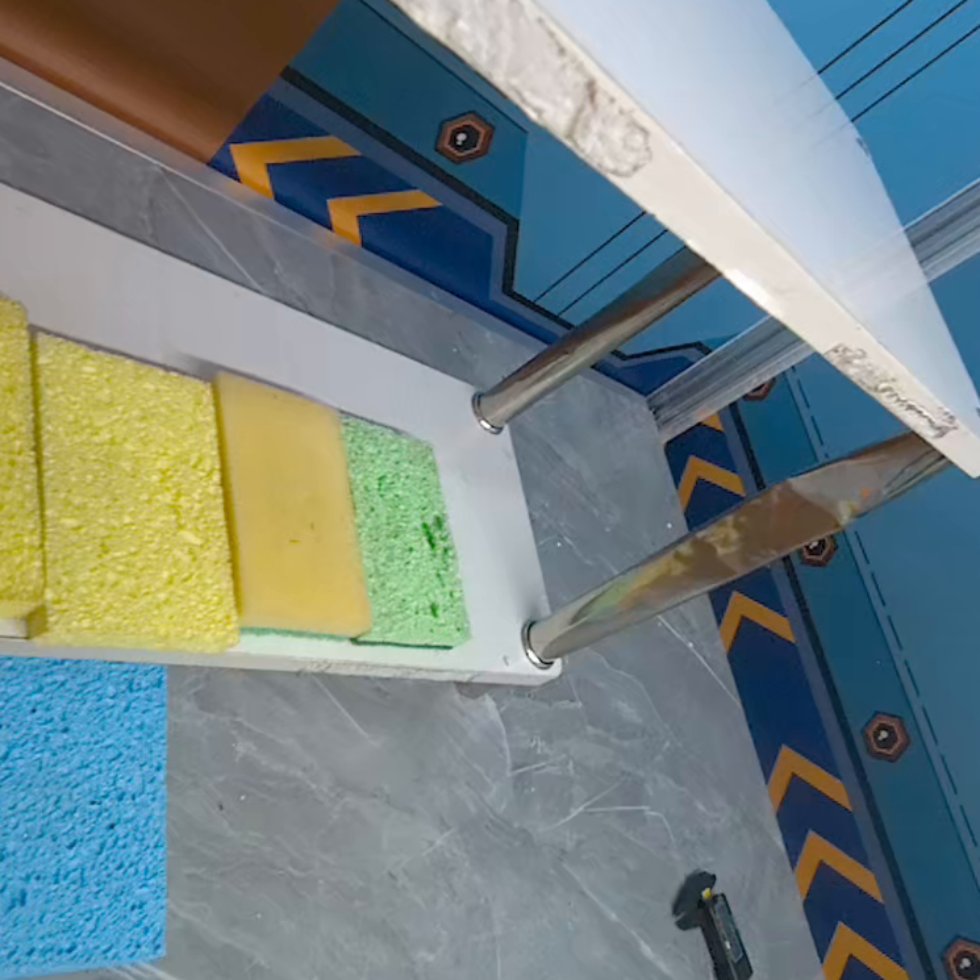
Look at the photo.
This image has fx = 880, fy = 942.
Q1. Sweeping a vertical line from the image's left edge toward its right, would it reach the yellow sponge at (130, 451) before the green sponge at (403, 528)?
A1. yes

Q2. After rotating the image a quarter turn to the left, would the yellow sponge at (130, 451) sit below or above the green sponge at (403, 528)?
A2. below

